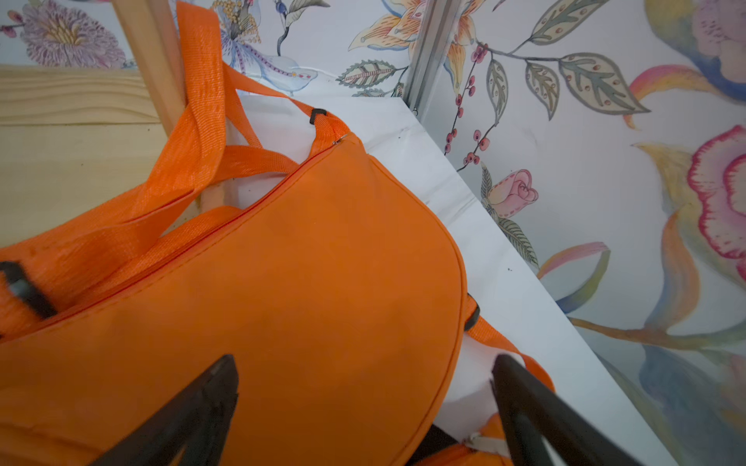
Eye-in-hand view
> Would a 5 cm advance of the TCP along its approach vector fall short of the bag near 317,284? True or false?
true
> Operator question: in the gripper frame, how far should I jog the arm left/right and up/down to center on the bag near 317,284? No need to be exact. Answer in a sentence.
To line the gripper up with the bag near 317,284 in its own frame, it should move 0.03 m to the left and 0.02 m down.
